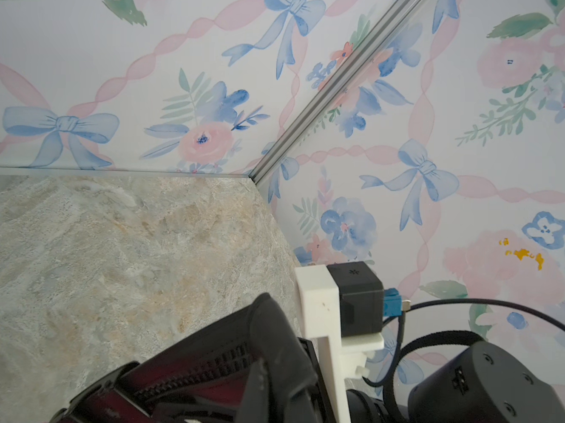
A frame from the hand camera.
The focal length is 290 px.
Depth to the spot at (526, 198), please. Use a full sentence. The camera sees the spot at (526, 198) at a depth of 0.551 m.
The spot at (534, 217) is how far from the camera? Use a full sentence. The spot at (534, 217) lies at roughly 0.546 m from the camera.
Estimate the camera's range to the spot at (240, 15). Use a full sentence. The z-distance from the camera to the spot at (240, 15) is 0.446 m.
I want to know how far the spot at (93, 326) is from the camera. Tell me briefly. The depth of the spot at (93, 326) is 0.369 m.
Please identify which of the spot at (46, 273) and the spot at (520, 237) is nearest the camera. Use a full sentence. Of the spot at (520, 237) and the spot at (46, 273), the one nearer the lens is the spot at (46, 273).
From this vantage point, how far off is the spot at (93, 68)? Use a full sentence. From where the picture was taken, the spot at (93, 68) is about 0.384 m away.
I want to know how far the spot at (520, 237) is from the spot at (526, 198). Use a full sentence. The distance from the spot at (520, 237) to the spot at (526, 198) is 0.071 m.
